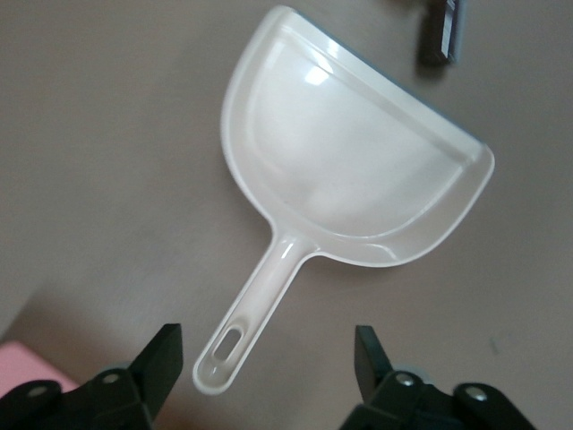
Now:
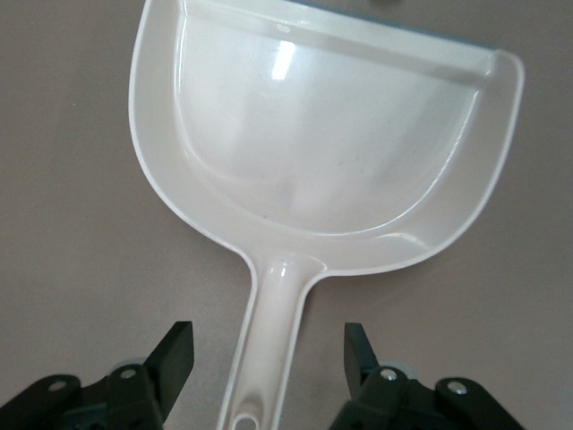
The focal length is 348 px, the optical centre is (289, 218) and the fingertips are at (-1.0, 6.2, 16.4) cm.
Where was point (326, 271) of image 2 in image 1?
[320, 252]
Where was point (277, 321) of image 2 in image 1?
[277, 273]
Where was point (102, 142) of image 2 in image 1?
[187, 107]
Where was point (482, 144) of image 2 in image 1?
[451, 205]
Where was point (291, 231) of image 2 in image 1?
[302, 218]
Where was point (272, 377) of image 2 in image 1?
[261, 310]
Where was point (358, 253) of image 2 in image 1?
[347, 247]
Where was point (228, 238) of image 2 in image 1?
[266, 208]
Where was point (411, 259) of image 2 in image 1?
[382, 263]
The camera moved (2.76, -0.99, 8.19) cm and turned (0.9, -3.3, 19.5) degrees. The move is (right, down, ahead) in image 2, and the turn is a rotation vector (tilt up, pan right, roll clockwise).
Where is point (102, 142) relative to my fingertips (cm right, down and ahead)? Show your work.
Match in image 1: (187, 107)
Lens distortion: small
Without the rotation = (187, 107) rotated by (-0.9, 3.3, -19.5) degrees = (179, 151)
Parallax in x = 179 - 102 = 77 px
Pixels from centre = 179 - 289 = -110 px
Depth = (focal length * move right - pixels from centre * move ahead) / parallax = (348 * 2.76 - (-110) * 8.19) / 77 = (960.48 - (-900.9)) / 77 = 1861.38 / 77 = 24.2 cm
Right of the camera = (x - centre x) * depth / focal length = (102 - 289) * 24.2 / 348 = -13.0 cm
Down from the camera = (y - centre y) * depth / focal length = (142 - 218) * 24.2 / 348 = -5.3 cm
From the fingertips = (right, down, depth) - fingertips = (-13.0, -5.3, 24.2) - (-1.0, 6.2, 16.4) = (-12.0, -11.5, 7.8) cm
Between the fingers? no
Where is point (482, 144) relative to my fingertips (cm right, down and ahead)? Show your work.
Match in image 1: (451, 205)
Lens distortion: small
Without the rotation = (451, 205) rotated by (-0.9, 3.3, -19.5) degrees = (462, 152)
Parallax in x = 462 - 482 = -20 px
Pixels from centre = 462 - 289 = 173 px
Depth = (focal length * move right - pixels from centre * move ahead) / parallax = (348 * 2.76 - 173 * 8.19) / (-20) = (960.48 - 1416.87) / (-20) = -456.39 / (-20) = 22.8 cm
Right of the camera: about 12.8 cm
Down from the camera: about -5.0 cm
From the fingertips = (right, down, depth) - fingertips = (12.8, -5.0, 22.8) - (-1.0, 6.2, 16.4) = (13.8, -11.2, 6.4) cm
Between the fingers? no
